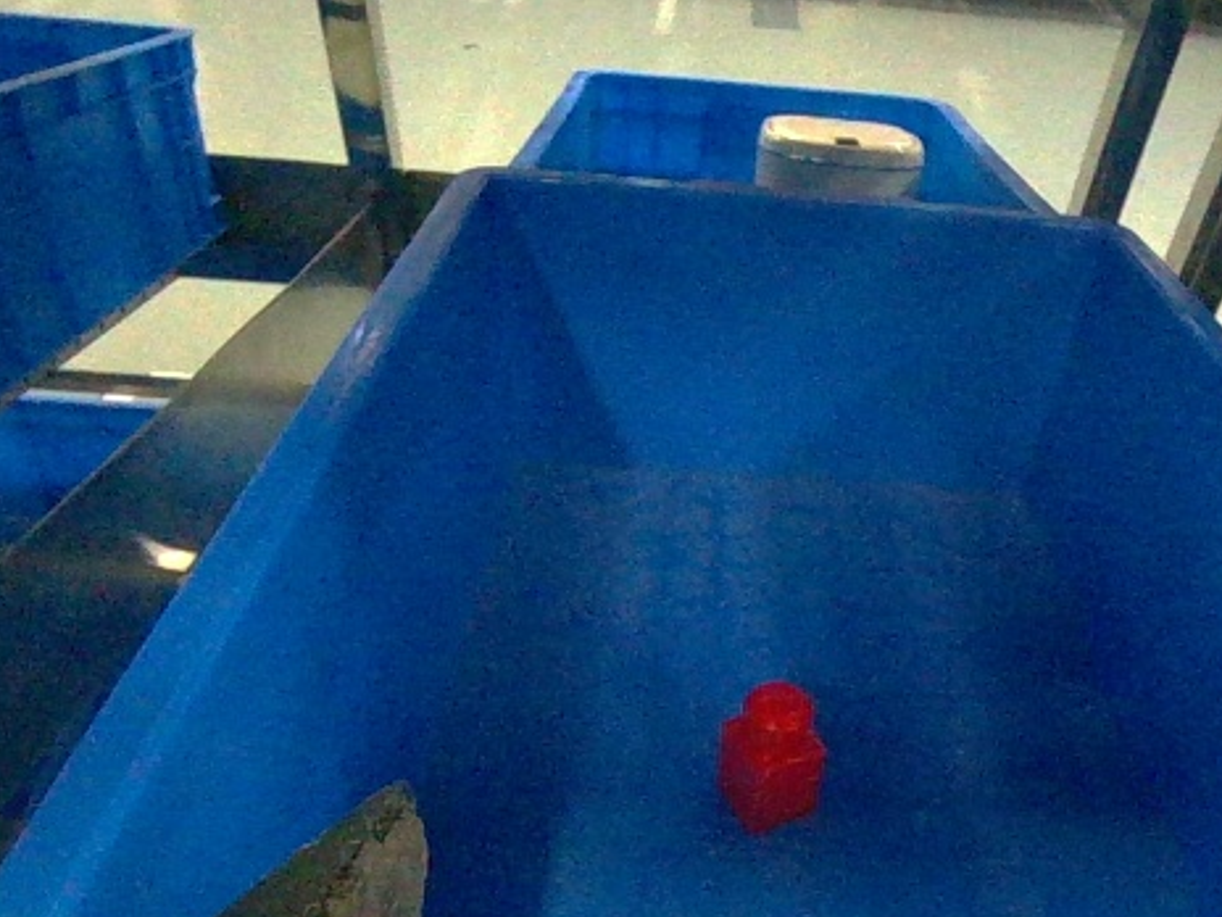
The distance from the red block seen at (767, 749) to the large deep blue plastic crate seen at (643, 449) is 287 millimetres.
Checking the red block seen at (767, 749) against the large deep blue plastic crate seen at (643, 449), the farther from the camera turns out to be the large deep blue plastic crate.
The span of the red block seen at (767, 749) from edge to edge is 43 millimetres.
